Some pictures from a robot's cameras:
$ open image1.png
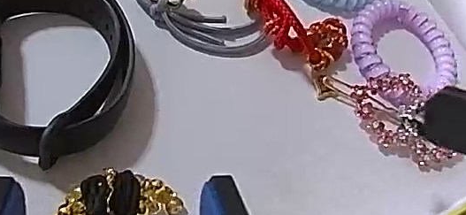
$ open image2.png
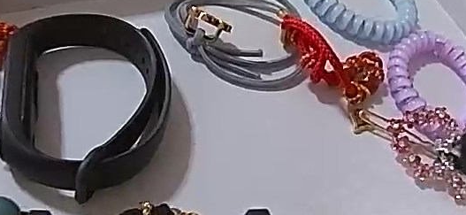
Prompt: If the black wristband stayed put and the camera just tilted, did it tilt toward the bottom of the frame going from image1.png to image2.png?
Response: no

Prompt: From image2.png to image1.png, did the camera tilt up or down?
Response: down

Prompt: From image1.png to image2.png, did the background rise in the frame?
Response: no

